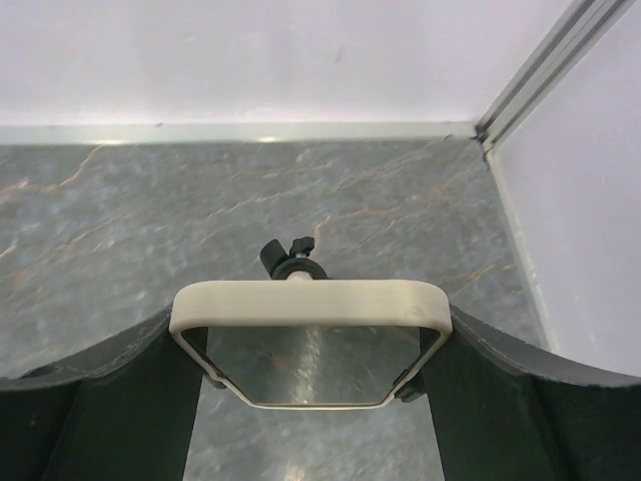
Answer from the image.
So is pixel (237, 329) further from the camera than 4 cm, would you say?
Yes

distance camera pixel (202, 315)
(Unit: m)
0.097 m

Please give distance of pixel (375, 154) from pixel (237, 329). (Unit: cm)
37.0 cm

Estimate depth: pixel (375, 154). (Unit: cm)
44.0 cm

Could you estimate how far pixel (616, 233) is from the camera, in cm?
34.5 cm

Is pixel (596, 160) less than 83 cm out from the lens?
Yes

